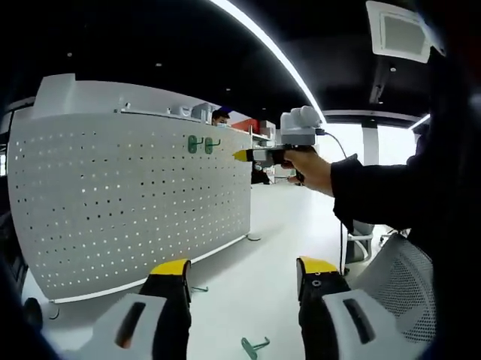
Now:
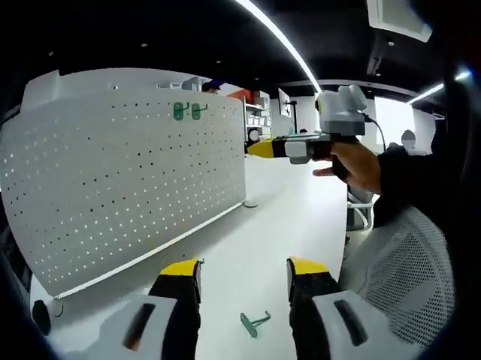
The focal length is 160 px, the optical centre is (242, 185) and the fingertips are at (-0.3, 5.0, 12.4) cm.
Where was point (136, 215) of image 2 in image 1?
[144, 240]
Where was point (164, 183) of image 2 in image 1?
[174, 213]
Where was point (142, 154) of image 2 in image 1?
[151, 184]
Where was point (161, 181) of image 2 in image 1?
[171, 211]
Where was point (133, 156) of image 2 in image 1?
[142, 186]
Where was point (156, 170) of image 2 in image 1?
[165, 200]
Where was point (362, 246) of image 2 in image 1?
[360, 276]
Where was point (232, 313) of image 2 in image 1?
[233, 337]
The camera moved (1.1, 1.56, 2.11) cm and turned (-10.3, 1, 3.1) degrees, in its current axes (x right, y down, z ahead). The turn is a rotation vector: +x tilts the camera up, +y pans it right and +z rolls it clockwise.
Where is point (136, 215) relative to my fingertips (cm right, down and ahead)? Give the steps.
Same point in image 1: (144, 240)
Lens distortion: too large to triangulate
Estimated depth ≈ 27.5 cm
Right of the camera ≈ -22.0 cm
Down from the camera ≈ 6.2 cm
Offset = (right, down, depth) - fingertips = (-22.0, 6.2, 27.5) - (-0.3, 5.0, 12.4) = (-21.7, 1.2, 15.1) cm
Between the fingers? no
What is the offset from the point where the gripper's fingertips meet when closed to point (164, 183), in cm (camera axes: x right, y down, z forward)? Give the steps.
Same point in image 1: (174, 213)
Lens distortion: small
With the camera's turn undone = (174, 213) rotated by (10.3, -1, -3.1) degrees = (173, 188)
Shift in x = 173 - 164 = 9 px, too small to triangulate
Estimated depth ≈ 32.5 cm
Right of the camera ≈ -17.1 cm
Down from the camera ≈ -0.5 cm
Offset = (right, down, depth) - fingertips = (-17.1, -0.5, 32.5) - (-0.3, 5.0, 12.4) = (-16.8, -5.5, 20.1) cm
Between the fingers? no
